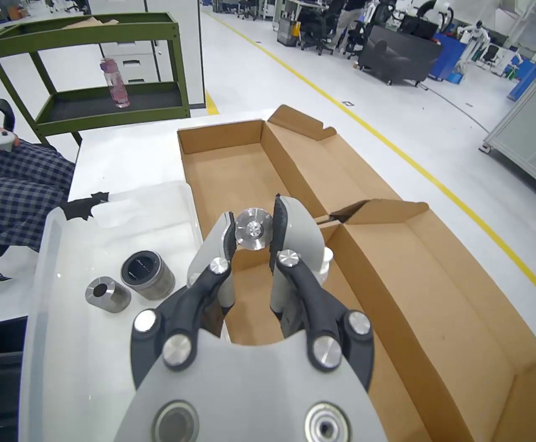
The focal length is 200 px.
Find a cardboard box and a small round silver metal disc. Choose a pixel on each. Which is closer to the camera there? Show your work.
Cardboard box: pixel (460, 350), depth ≈ 24.9 cm
Small round silver metal disc: pixel (253, 223), depth ≈ 13.1 cm
Depths: 13.1 < 24.9
Closer: small round silver metal disc
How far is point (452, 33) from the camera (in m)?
3.069
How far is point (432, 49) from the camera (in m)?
2.783
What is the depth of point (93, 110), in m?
0.912
